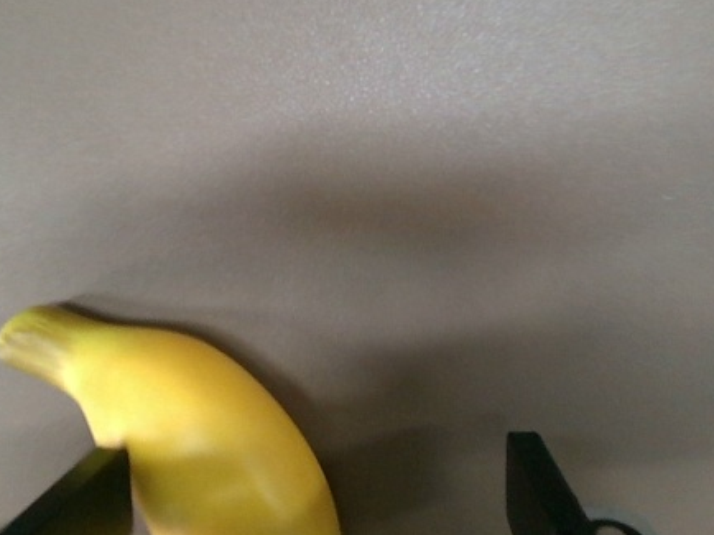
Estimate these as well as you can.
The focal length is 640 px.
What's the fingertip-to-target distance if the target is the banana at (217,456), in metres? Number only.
0.029
